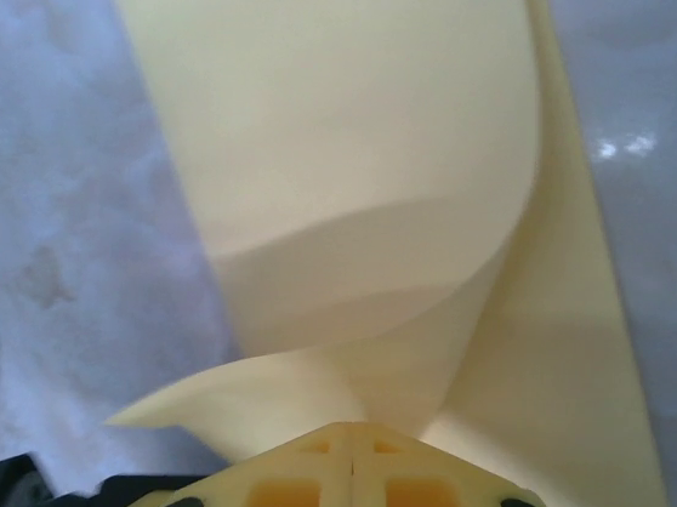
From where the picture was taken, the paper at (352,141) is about 9.6 cm away.
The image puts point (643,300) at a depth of 7.2 cm.
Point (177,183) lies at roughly 13.3 cm from the camera.
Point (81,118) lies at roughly 15.4 cm from the camera.
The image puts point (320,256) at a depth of 10.9 cm.
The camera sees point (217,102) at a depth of 11.6 cm.
